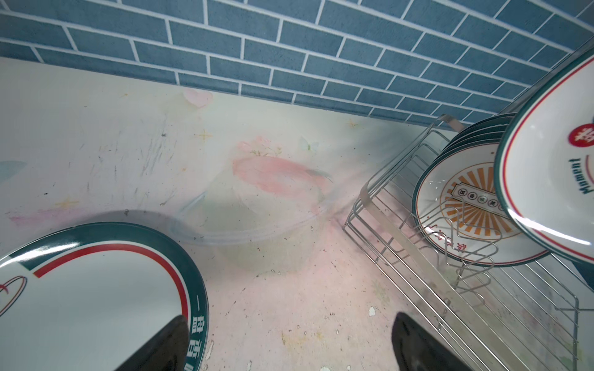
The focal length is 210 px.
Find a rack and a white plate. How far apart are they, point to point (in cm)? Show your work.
Rack: at (504, 314), depth ≈ 34.6 cm
White plate: at (456, 179), depth ≈ 30.0 cm
Gap across the image ≈ 23.6 cm
Depth gap = 34.6 - 30.0 = 4.6 cm
Total distance = √(gap across the image² + depth gap²) = √(23.6² + 4.6²) = 24.0 cm
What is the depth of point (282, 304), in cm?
26.4
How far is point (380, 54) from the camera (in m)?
0.427
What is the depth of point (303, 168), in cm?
38.0
